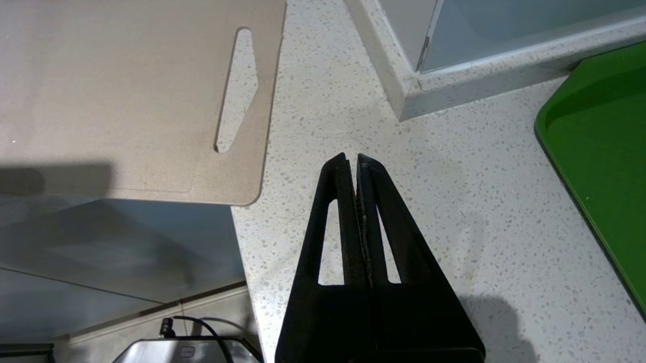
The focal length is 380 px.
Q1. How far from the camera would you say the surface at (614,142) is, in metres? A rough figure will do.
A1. 0.36m

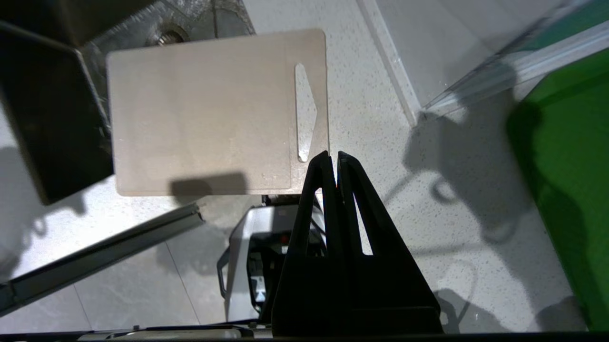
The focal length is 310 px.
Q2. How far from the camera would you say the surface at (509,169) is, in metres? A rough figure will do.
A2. 0.43m

